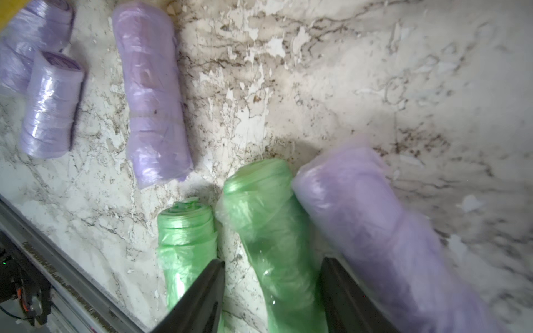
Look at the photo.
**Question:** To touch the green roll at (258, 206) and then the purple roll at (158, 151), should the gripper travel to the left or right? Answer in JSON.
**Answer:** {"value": "left"}

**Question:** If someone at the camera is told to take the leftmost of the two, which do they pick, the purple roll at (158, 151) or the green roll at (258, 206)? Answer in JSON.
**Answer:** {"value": "the purple roll"}

